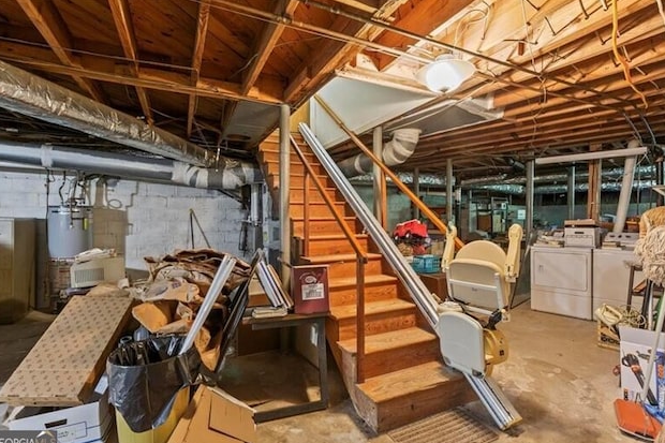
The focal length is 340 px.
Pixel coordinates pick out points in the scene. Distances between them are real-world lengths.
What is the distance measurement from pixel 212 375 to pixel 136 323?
115 cm

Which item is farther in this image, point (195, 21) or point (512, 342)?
point (512, 342)

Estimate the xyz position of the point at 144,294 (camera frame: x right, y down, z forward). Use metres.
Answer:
(-1.31, 0.51, 2.37)

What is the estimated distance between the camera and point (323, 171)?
4580 mm

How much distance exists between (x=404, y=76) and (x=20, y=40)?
2.83 meters

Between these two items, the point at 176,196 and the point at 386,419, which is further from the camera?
the point at 176,196

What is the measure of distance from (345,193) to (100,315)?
249cm

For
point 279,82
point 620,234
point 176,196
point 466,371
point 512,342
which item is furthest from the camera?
point 176,196

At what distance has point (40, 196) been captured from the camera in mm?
4802

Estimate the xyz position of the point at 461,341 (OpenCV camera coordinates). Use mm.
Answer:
(797, 741, 2093)

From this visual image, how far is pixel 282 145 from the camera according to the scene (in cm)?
315

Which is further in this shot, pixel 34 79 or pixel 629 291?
pixel 629 291

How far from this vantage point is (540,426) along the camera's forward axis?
221 cm

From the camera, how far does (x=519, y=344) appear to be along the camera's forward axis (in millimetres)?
3643

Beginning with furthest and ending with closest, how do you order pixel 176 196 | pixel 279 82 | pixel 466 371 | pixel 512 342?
pixel 176 196
pixel 512 342
pixel 279 82
pixel 466 371

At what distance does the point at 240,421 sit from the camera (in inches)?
79.7

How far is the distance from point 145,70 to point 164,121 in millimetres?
1672

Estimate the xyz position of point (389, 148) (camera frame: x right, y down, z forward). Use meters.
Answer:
(0.73, -0.93, 4.36)

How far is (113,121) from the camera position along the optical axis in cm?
294

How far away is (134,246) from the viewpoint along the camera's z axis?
17.0ft

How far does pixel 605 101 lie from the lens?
11.3 feet

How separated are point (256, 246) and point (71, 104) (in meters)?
3.31

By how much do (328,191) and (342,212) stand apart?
0.44 m
